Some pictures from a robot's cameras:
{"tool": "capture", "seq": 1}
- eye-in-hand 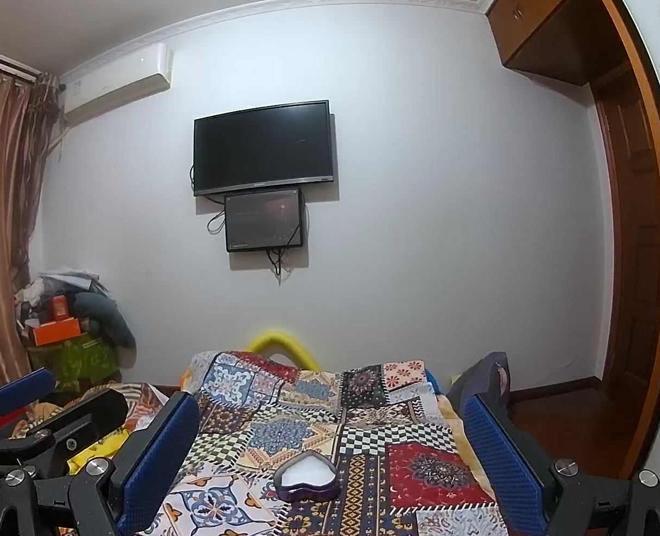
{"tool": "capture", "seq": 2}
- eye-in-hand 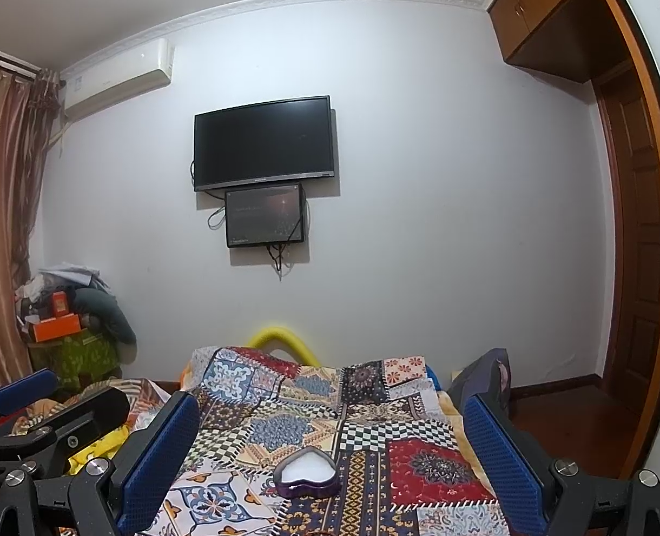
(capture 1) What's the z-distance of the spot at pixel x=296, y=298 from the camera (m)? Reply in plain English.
Its depth is about 1.7 m.
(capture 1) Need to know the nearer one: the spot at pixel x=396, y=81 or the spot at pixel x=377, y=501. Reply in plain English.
The spot at pixel x=377, y=501 is nearer the lens.
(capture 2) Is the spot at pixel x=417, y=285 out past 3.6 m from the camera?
no
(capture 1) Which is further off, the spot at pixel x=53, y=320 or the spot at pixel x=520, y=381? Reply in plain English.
It would be the spot at pixel x=520, y=381.
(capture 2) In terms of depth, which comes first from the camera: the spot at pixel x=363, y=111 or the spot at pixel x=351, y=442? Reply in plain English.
Looks like the spot at pixel x=351, y=442.
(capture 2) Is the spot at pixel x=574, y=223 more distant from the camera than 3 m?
no
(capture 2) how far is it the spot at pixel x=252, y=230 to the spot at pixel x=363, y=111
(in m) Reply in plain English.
Best guess: 0.8 m.
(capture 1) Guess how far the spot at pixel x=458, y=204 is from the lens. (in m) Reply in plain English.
1.6 m or so.
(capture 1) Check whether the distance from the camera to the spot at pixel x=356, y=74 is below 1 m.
no
